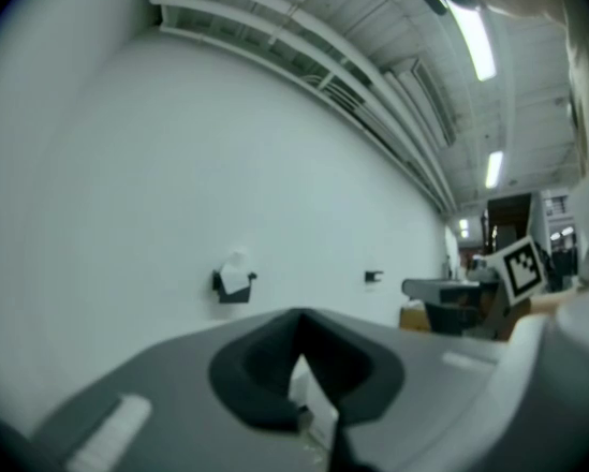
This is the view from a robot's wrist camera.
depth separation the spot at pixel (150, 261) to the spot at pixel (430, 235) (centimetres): 207.7
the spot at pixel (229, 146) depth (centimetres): 74.9
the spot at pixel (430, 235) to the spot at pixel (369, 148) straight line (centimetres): 236.2
